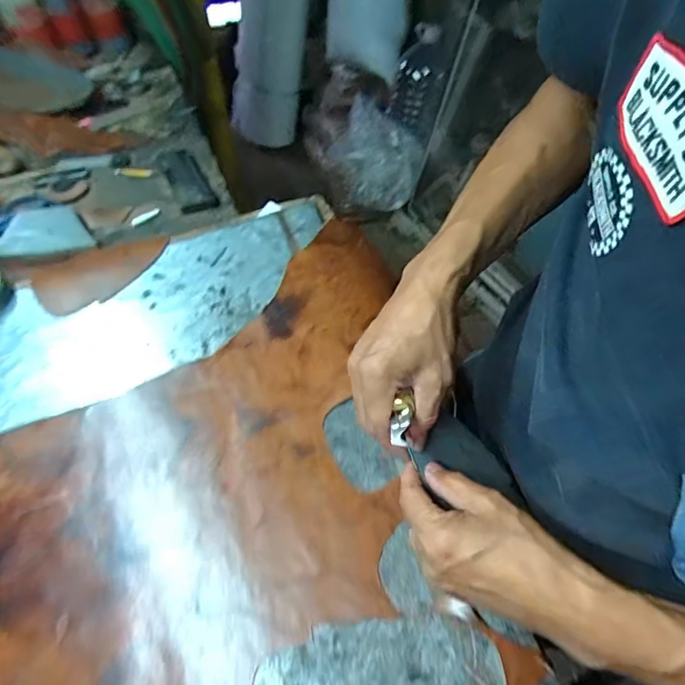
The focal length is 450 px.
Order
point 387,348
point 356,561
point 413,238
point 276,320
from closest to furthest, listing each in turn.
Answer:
point 387,348 < point 356,561 < point 276,320 < point 413,238

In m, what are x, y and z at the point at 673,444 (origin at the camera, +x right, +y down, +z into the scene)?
(0.178, 0.055, 0.244)

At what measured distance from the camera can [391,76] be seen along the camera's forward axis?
64.84 inches

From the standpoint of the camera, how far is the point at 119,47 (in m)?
0.953

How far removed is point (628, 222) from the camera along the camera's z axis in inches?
9.29

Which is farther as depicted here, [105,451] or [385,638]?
[105,451]

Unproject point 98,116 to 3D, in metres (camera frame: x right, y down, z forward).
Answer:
(-0.437, -0.405, 0.812)

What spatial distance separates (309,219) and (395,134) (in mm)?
1252

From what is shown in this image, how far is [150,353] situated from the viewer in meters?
0.498

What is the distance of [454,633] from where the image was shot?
0.352 metres

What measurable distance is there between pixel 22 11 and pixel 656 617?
1.192 metres

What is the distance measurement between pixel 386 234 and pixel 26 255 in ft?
4.799

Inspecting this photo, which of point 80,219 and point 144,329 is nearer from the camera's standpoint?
point 144,329

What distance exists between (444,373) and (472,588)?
136 millimetres

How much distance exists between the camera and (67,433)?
0.448 metres

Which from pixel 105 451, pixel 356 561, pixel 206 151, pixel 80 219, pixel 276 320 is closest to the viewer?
pixel 356 561

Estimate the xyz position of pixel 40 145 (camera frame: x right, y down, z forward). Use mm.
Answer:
(-522, -341, 783)

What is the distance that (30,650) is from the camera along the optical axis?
0.344m

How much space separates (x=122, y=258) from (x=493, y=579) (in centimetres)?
54.6

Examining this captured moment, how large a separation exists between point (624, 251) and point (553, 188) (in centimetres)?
15.1

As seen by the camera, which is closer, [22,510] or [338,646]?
[338,646]

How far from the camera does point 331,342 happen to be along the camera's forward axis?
0.489m

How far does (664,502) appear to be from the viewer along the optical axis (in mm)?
256
